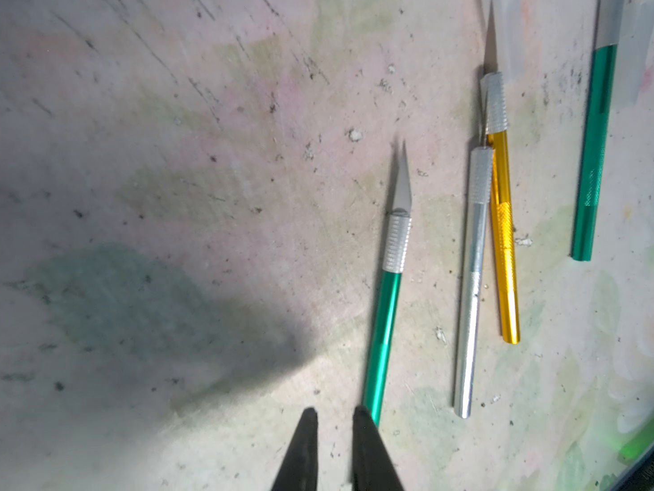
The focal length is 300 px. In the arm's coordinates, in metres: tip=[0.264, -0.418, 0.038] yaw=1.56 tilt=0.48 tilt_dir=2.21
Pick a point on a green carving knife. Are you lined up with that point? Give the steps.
Green carving knife: pixel (402, 201)
Where the gripper would land: (315, 375)
Offset right in the picture ≈ 0.035 m
Offset up in the picture ≈ 0.059 m
Picture right, in the arm's axes = (cos(yaw), sin(yaw)) = (cos(1.56), sin(1.56)) = (0.011, 1.000)
Picture up, in the arm's axes = (-sin(yaw), cos(yaw)) = (-1.000, 0.011)
Move = offset right × picture right + offset up × picture up = 0.035 × (0.011, 1.000) + 0.059 × (-1.000, 0.011) = (-0.059, 0.036) m
Goal = tip + move = (0.264, -0.418) + (-0.059, 0.036) = (0.205, -0.382) m
Distance to move = √((-0.059)² + 0.036²) = 0.069 m
Lined up (within 0.02 m)? 0.069 ≥ 0.02, so no
